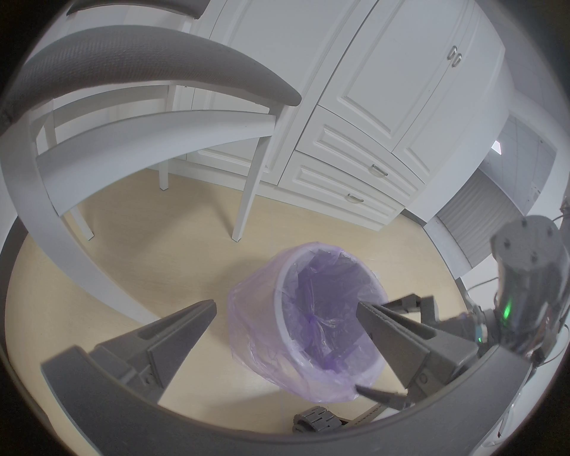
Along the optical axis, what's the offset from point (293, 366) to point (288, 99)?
about 0.04 m
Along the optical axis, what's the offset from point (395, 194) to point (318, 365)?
about -0.58 m
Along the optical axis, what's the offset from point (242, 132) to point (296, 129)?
about 0.31 m
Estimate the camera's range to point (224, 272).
about 0.41 m
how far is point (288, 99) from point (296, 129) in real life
about 0.36 m
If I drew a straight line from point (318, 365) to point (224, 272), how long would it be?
about 0.34 m
